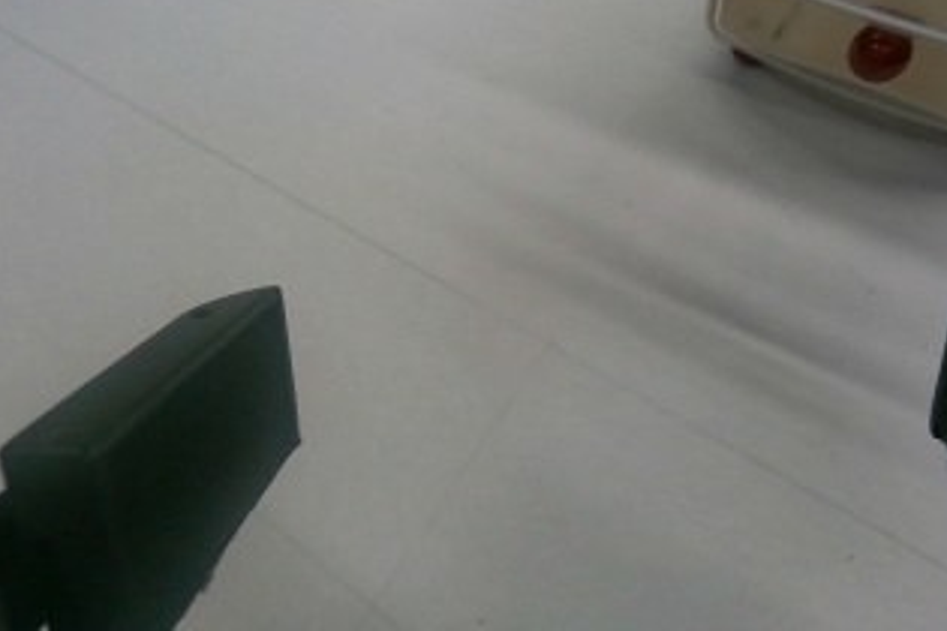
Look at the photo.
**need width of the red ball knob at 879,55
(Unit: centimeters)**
~1.7 centimeters

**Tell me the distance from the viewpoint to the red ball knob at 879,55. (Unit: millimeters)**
~191 millimeters

